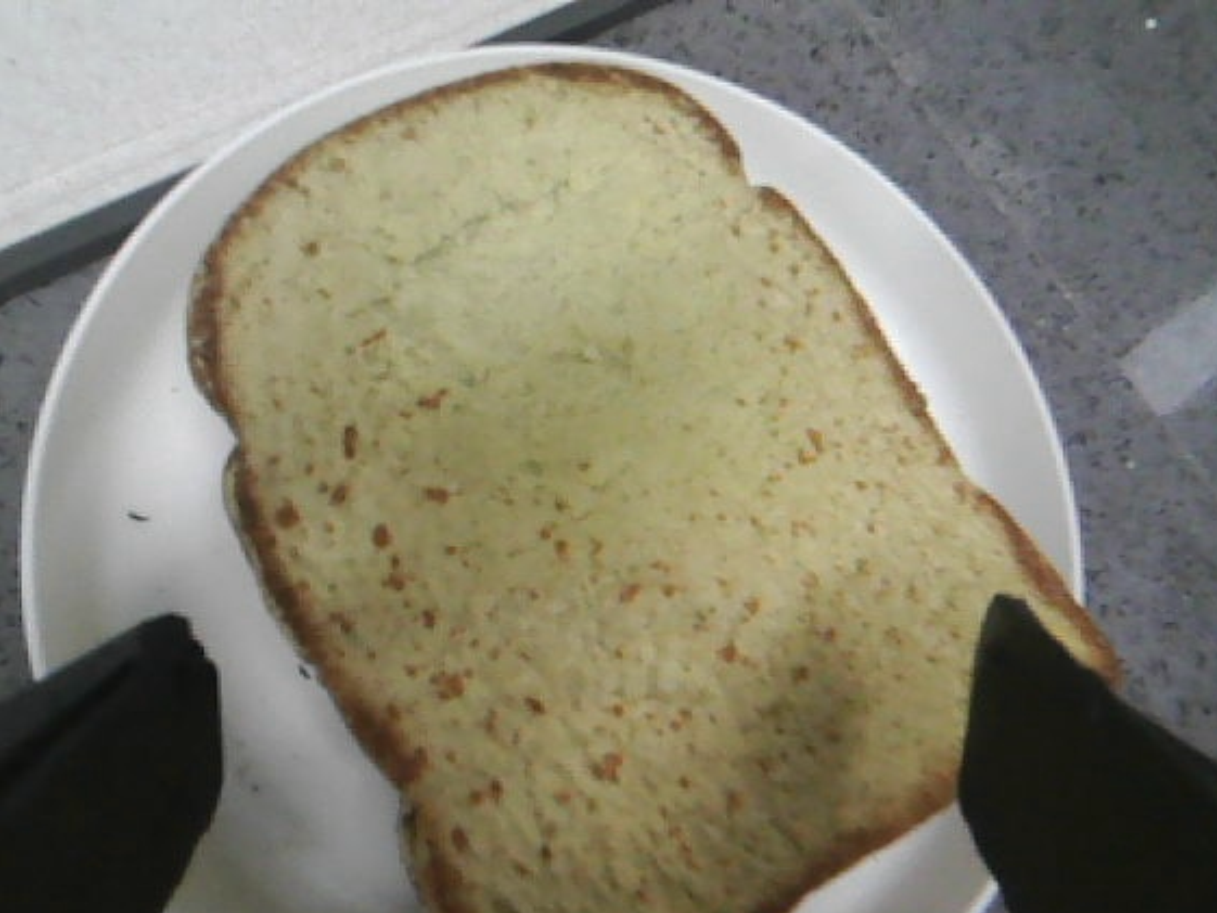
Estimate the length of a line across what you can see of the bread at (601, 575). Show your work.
True size: about 13.4 cm
Edge pixels: (302, 151), (818, 881)
Size in the image = sqrt((818 - 302)^2 + (881 - 151)^2) = 894 px
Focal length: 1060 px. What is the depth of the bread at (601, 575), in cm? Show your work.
Depth = focal length * true size / size in the image = 1060 * 13.4 / 894 = 15.9 cm
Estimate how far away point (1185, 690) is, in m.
0.23
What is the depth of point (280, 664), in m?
0.18
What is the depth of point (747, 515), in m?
0.16
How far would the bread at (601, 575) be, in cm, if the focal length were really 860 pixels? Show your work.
Depth = focal length * true size / size in the image = 860 * 13.4 / 894 = 12.9 cm
